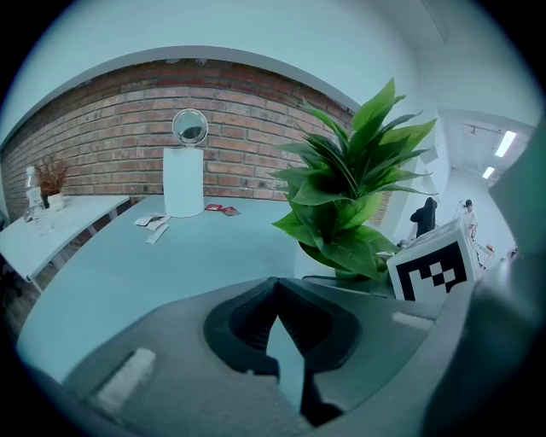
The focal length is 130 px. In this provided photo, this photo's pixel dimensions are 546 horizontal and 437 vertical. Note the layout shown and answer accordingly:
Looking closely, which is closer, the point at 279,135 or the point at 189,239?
the point at 189,239

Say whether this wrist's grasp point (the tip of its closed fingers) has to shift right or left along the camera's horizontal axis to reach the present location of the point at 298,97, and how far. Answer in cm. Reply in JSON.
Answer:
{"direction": "right", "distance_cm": 11.7}

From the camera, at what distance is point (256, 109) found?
50.5cm

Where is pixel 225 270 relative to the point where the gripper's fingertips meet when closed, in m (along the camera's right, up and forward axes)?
(-0.100, -0.048, 0.116)

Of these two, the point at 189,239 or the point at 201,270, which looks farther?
the point at 189,239

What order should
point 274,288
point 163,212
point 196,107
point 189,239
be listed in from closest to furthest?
point 274,288, point 189,239, point 163,212, point 196,107

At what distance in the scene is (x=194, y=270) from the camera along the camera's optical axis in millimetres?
205

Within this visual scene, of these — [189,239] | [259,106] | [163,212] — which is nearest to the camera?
[189,239]

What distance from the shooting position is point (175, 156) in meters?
0.295

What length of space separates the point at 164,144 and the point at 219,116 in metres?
0.285

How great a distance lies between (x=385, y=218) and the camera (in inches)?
49.28

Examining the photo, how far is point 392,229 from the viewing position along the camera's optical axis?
3.804 ft

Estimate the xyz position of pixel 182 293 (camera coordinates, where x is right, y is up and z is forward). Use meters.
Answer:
(-0.144, -0.120, 0.159)

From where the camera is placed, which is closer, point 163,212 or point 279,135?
point 163,212

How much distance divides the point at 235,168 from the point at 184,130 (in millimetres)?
283

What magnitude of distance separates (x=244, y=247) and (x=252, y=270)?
0.242 ft

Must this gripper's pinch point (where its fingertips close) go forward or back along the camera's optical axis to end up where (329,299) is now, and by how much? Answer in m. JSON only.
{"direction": "back", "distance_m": 0.043}

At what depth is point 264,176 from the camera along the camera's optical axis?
0.655 metres

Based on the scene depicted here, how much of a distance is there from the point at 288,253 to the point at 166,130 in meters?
0.714

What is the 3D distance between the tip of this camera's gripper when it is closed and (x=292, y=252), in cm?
21.2

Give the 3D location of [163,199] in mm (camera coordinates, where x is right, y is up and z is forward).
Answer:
(-489, 77, 462)

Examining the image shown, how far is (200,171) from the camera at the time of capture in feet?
1.235

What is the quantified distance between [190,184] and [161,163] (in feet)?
1.056

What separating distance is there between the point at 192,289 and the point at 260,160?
60.2 centimetres

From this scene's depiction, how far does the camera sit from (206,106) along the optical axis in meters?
0.429

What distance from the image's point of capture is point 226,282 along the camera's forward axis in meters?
0.201

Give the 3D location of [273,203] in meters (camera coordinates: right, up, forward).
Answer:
(-0.005, 0.069, 0.664)
